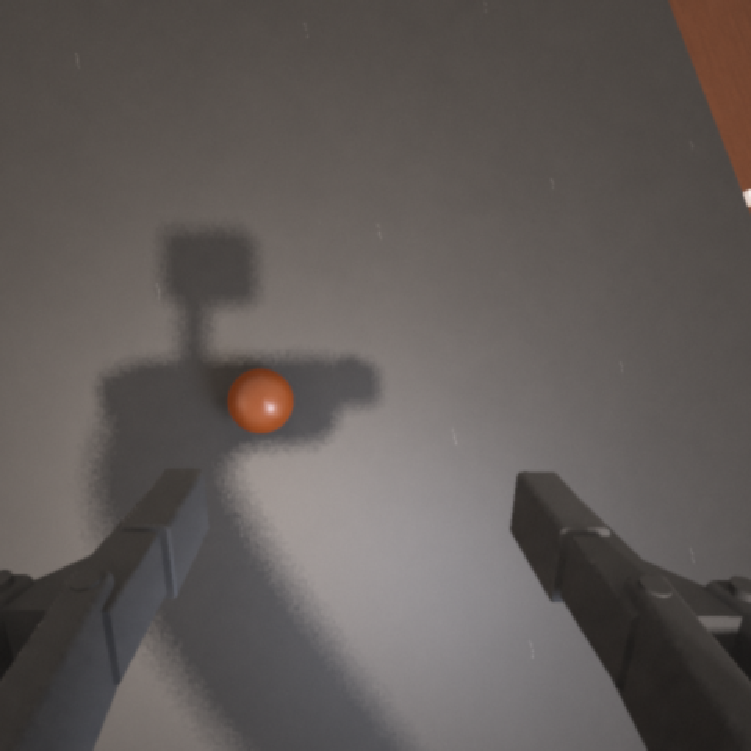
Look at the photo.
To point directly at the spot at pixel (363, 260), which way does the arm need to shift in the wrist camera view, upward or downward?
Up.

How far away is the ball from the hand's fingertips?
17.2 cm.

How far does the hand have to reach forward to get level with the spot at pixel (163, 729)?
10.8 cm.

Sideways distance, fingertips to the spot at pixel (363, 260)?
Right by 1.1 cm.

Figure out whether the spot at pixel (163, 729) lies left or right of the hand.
Left.

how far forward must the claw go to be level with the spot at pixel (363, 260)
26.0 cm.

